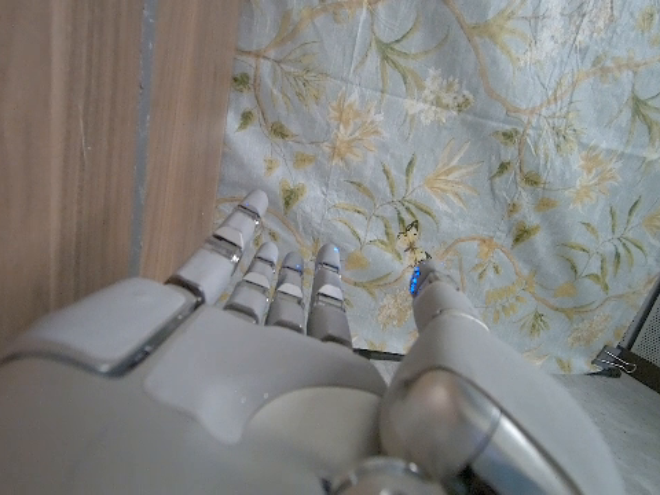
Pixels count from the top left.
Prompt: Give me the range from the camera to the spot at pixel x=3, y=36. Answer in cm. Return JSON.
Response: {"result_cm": 11.3}

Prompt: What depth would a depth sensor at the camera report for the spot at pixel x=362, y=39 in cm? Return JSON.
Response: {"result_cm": 46.2}

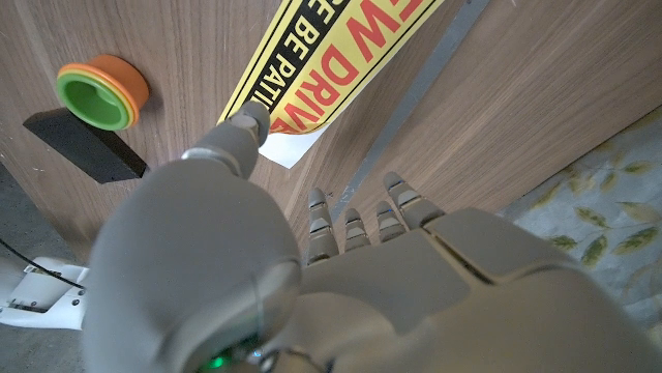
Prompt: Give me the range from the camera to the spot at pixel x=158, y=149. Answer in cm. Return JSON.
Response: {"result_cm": 30.3}

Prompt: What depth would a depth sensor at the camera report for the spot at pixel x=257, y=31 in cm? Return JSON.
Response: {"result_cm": 20.9}

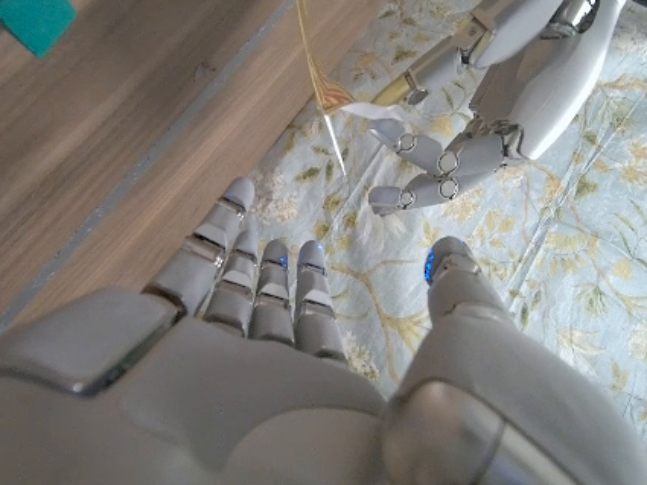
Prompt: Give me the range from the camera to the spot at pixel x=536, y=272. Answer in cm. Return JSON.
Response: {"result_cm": 65.0}

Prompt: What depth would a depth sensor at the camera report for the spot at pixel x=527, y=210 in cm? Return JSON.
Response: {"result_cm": 66.6}

